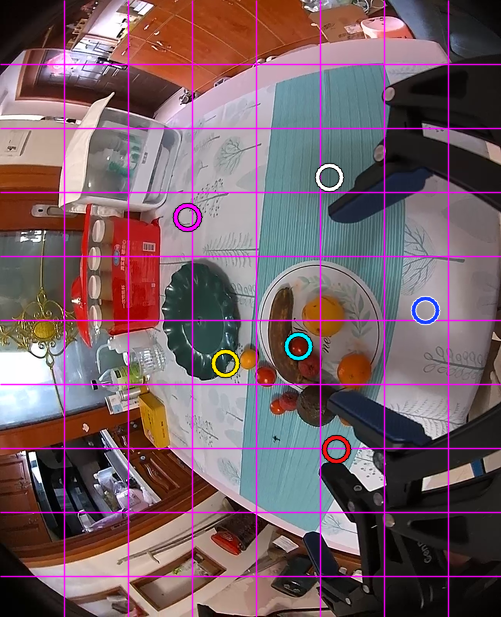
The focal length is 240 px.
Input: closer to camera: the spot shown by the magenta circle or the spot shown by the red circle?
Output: That would be the spot shown by the red circle.
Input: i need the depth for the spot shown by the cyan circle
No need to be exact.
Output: Roughly 334 millimetres from the viewpoint.
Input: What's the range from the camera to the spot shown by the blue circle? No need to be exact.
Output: I'd say 246 millimetres.
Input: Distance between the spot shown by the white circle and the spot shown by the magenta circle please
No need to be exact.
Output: It's about 336 millimetres.
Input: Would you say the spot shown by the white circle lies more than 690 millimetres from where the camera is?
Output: no
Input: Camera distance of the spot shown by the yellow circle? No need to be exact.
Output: Maybe 425 millimetres.
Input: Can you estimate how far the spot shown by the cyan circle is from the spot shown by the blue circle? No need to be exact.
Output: I'd say 184 millimetres.
